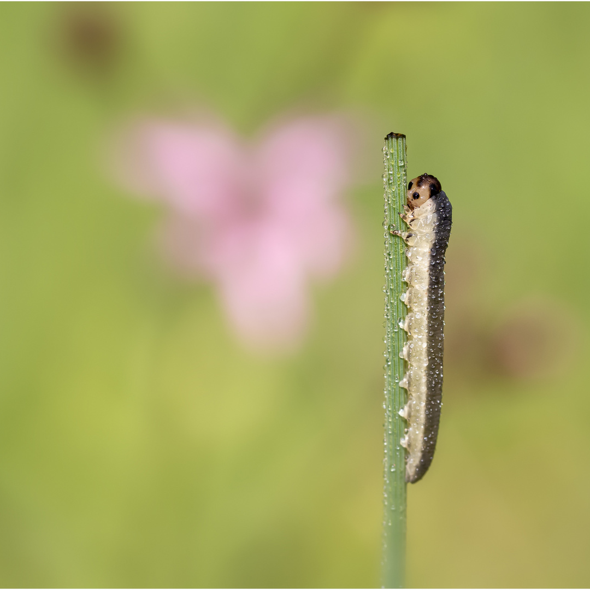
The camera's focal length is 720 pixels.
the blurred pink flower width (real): 0.8 in.
